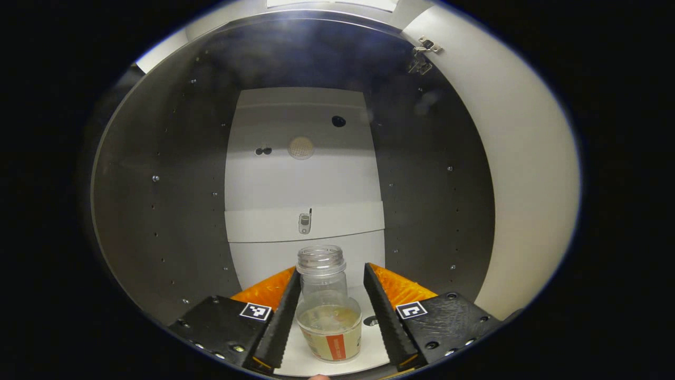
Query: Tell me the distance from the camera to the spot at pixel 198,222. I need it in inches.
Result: 7.3
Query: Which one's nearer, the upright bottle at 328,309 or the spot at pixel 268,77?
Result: upright bottle at 328,309
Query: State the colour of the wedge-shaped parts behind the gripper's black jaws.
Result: The wedge-shaped parts are orange.
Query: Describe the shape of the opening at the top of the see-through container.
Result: Round
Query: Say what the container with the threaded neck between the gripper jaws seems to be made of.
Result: Clear plastic or glass
